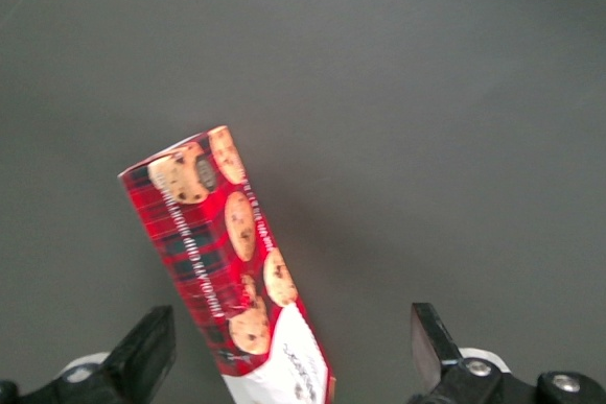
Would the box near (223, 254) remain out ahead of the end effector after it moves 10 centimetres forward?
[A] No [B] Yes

[A] No

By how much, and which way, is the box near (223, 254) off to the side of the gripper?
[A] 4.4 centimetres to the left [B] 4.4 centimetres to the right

[A] 4.4 centimetres to the left

